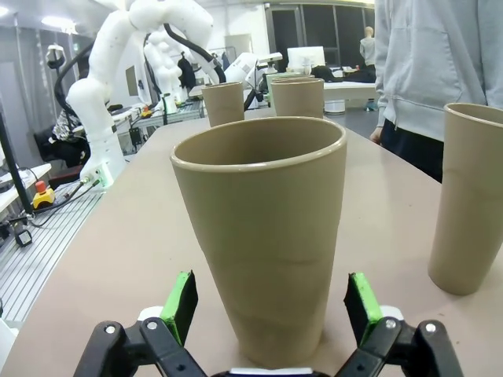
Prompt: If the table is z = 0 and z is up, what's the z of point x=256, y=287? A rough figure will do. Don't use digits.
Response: ninety-four millimetres

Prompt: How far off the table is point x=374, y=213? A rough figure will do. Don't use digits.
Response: zero millimetres

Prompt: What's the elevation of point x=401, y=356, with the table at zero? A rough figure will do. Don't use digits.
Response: one hundred three millimetres

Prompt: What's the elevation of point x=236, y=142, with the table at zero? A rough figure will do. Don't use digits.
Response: one hundred forty-nine millimetres

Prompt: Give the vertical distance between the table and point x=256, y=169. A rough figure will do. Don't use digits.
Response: one hundred fifty-nine millimetres

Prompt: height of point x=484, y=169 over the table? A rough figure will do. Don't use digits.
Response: one hundred twenty-five millimetres

